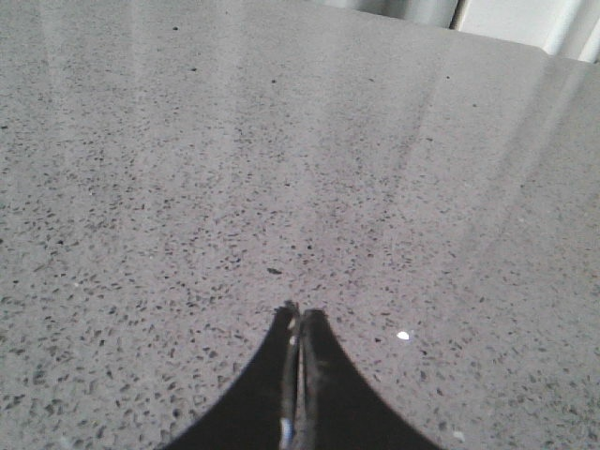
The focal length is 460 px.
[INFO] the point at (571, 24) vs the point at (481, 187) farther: point at (571, 24)
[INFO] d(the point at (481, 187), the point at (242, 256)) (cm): 15.9
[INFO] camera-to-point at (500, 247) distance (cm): 23.1
